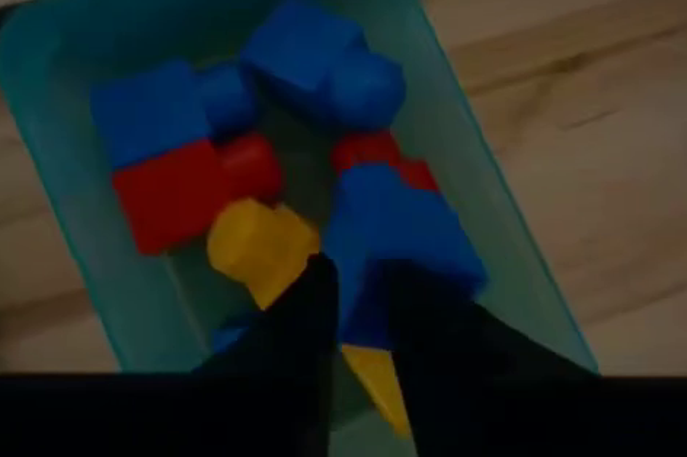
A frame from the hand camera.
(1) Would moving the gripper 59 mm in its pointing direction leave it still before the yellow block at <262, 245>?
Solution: Nope.
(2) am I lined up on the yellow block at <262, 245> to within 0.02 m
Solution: Nope.
